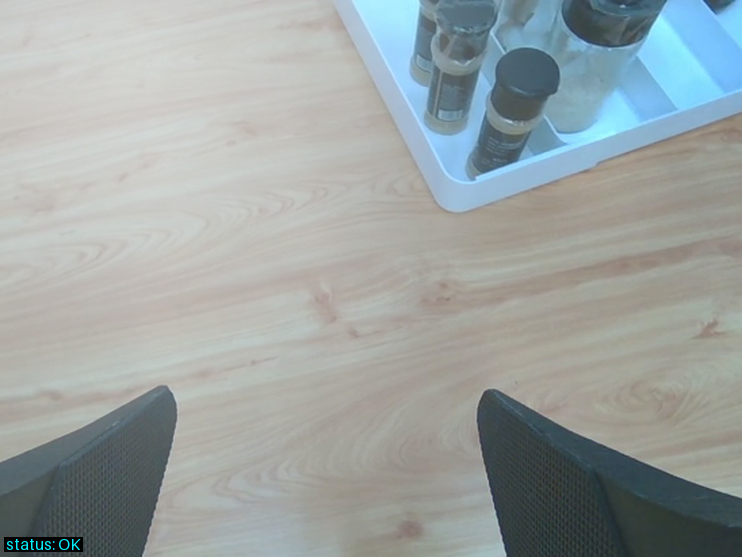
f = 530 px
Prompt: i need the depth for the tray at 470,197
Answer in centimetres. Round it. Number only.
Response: 40

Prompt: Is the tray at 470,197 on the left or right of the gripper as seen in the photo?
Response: right

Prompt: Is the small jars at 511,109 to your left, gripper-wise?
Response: no

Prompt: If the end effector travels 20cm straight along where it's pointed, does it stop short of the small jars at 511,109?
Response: yes

